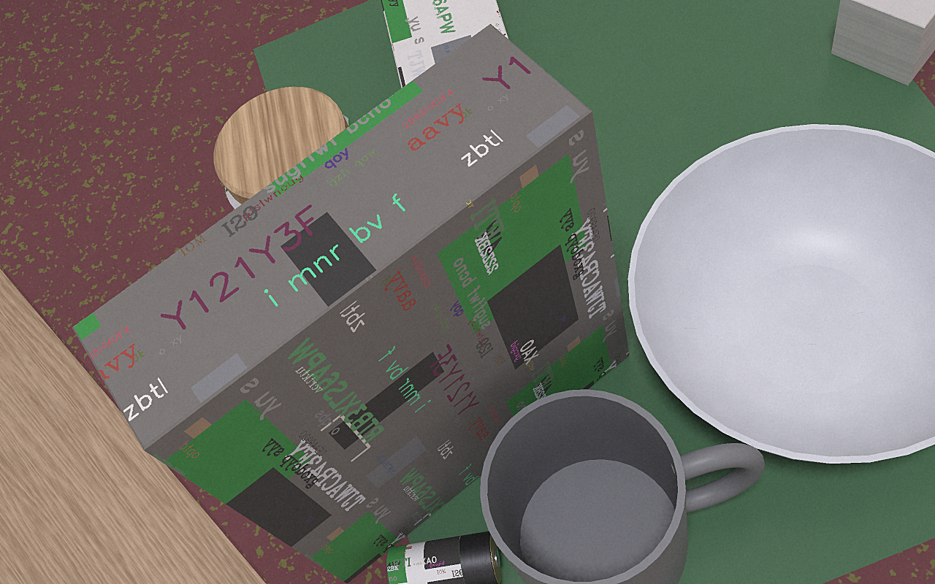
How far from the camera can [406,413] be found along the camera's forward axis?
0.399 m

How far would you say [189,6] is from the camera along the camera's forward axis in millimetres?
707

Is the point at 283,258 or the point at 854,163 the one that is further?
the point at 854,163

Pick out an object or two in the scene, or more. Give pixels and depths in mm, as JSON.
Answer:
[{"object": "battery", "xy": [446, 561], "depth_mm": 453}, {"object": "mug", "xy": [600, 490], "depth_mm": 476}]

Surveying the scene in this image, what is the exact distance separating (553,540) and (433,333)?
15.5 centimetres

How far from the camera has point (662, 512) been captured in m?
0.465

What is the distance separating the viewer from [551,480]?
48.3 centimetres

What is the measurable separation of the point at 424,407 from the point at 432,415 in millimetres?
11

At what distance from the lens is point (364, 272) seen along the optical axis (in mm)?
320

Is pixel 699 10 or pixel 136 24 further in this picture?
pixel 136 24

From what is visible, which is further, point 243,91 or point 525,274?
point 243,91

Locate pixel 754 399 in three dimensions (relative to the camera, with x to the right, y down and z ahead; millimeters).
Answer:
(141, 53, 477)

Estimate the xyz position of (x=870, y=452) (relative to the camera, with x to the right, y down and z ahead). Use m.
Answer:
(0.175, 0.069, 0.423)

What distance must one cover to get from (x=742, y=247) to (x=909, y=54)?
5.67 inches

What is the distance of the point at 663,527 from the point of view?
46.2cm

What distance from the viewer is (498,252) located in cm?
35.7

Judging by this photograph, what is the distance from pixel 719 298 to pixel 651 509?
4.61 inches

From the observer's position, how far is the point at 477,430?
0.454m
